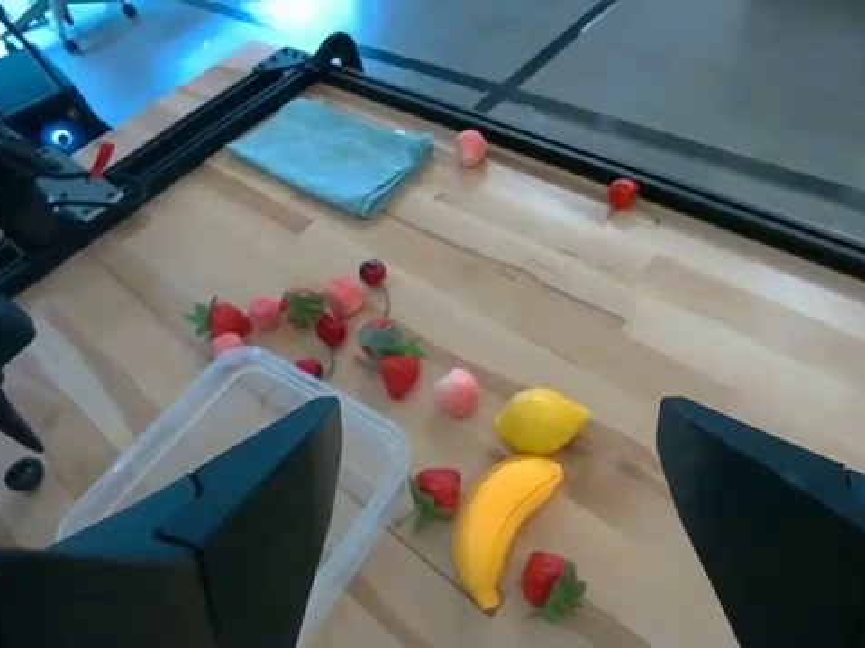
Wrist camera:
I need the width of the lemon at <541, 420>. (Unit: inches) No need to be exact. Around 2 inches
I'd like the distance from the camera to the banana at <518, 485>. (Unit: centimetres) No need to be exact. Around 37 centimetres
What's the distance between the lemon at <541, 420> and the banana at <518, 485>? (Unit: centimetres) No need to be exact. Around 4 centimetres
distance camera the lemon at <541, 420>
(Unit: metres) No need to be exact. Around 0.38 metres
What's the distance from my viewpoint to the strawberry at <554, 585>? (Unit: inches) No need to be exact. Around 13 inches
